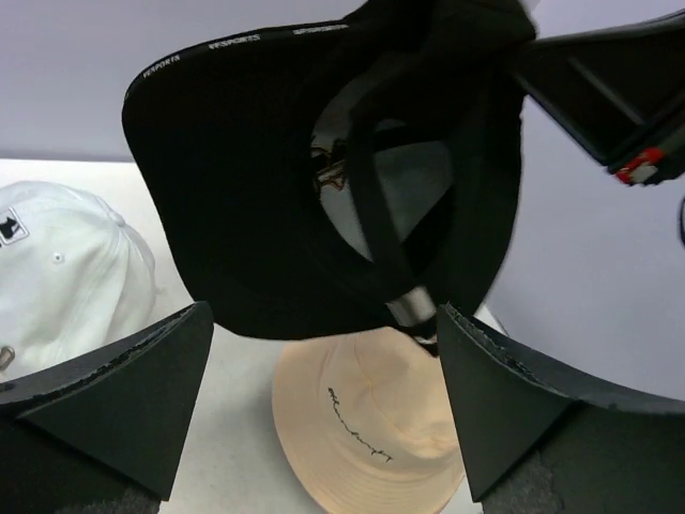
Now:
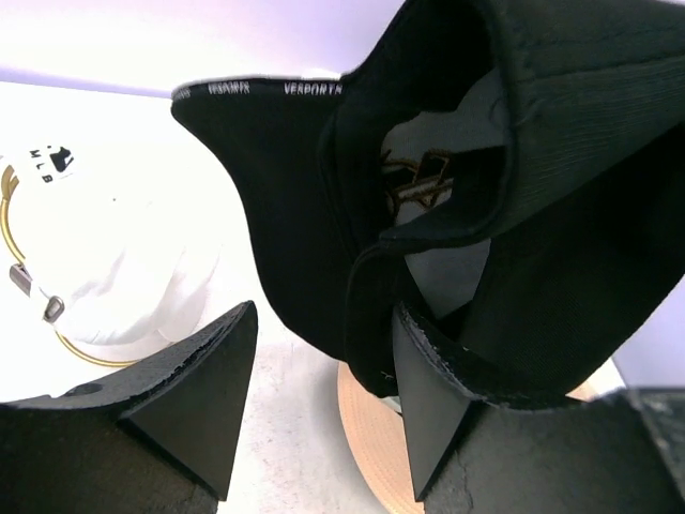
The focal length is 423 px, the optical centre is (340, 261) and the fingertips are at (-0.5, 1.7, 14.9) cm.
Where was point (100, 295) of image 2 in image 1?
[47, 341]
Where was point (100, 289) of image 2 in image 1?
[47, 336]
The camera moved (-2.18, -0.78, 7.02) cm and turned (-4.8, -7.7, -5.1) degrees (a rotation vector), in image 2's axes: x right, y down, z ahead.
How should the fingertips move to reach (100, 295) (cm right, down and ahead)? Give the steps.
Same point in image 1: (47, 341)
Lens distortion: small, but the point shifts too little to triangulate reliably
Estimated depth ~ 28.7 cm
Right of the camera ~ -16.5 cm
Down from the camera ~ 2.3 cm
From the fingertips = (right, down, depth) - fingertips = (-16.5, 2.3, 28.7) - (-0.5, 1.7, 14.9) = (-16.0, 0.6, 13.8) cm
Would the fingertips close on that exact spot? no
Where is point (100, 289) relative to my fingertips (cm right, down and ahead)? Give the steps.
Same point in image 1: (47, 336)
Lens distortion: small, but the point shifts too little to triangulate reliably
Estimated depth ~ 28.5 cm
Right of the camera ~ -16.4 cm
Down from the camera ~ 1.9 cm
From the fingertips = (right, down, depth) - fingertips = (-16.4, 1.9, 28.5) - (-0.5, 1.7, 14.9) = (-15.9, 0.2, 13.6) cm
Would the fingertips close on that exact spot? no
